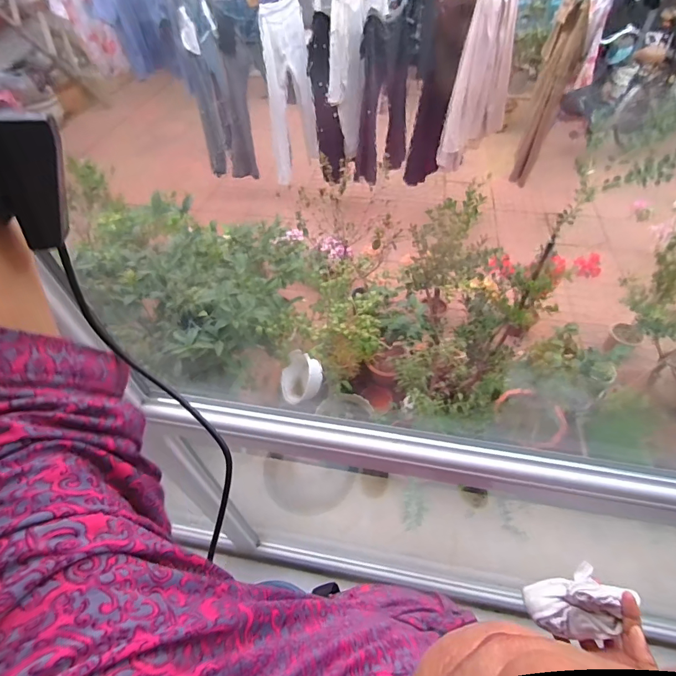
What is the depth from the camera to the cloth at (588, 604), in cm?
48.0
